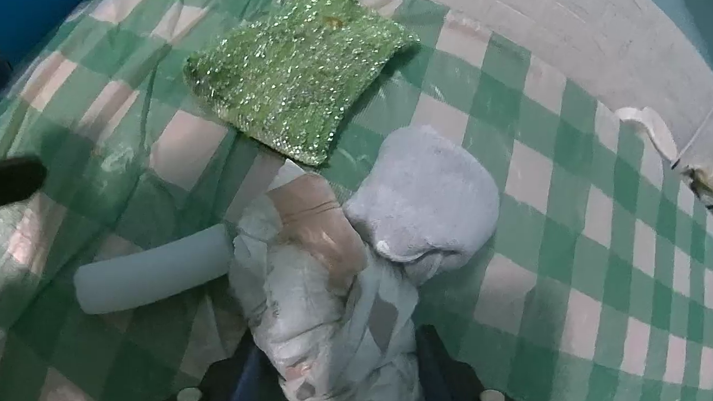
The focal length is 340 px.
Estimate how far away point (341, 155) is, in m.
0.149
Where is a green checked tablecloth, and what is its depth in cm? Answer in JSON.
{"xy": [600, 234], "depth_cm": 16.0}
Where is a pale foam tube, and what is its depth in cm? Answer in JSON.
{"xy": [154, 272], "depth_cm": 11.4}
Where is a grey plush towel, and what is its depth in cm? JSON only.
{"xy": [431, 201], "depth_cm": 10.5}
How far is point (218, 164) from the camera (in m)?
0.139
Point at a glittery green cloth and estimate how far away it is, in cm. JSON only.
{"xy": [301, 71], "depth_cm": 14.3}
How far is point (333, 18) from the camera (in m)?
0.150
